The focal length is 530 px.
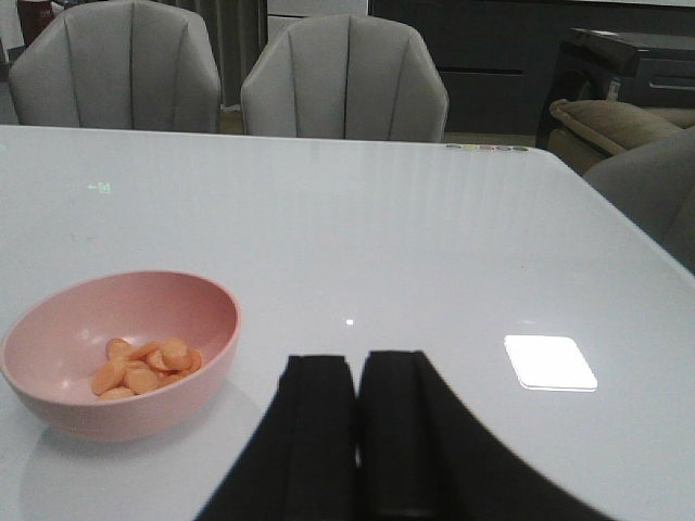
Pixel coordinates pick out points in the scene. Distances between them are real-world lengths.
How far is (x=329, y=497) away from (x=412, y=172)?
0.72 m

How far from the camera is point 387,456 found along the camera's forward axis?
0.281 feet

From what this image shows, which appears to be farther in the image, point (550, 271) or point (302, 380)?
point (550, 271)

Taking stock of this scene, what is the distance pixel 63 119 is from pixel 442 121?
89.2 cm

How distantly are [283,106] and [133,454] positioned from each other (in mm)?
1049

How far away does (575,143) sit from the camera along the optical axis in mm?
1497

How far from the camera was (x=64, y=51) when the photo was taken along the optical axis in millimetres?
1261

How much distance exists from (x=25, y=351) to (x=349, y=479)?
31.0cm

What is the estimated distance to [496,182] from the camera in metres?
0.75

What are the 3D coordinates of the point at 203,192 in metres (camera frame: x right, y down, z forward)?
(-0.175, -0.069, 0.667)

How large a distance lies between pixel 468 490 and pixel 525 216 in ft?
2.03

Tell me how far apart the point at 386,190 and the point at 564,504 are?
64.5 cm

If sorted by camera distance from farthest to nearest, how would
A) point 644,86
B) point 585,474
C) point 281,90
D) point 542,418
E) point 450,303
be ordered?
point 644,86, point 281,90, point 450,303, point 542,418, point 585,474

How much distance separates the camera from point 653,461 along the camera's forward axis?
0.33 m

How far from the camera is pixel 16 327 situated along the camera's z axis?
321mm

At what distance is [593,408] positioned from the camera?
36.5cm

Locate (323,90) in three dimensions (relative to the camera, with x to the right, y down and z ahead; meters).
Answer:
(-0.051, -0.379, 1.291)

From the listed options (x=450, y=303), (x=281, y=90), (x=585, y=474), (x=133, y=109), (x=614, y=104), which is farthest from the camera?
(x=614, y=104)

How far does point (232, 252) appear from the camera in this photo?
1.754 feet

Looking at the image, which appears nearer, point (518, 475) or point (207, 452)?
point (518, 475)

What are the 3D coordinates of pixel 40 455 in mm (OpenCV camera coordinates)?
(-174, 119, 309)

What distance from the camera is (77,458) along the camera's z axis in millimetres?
308
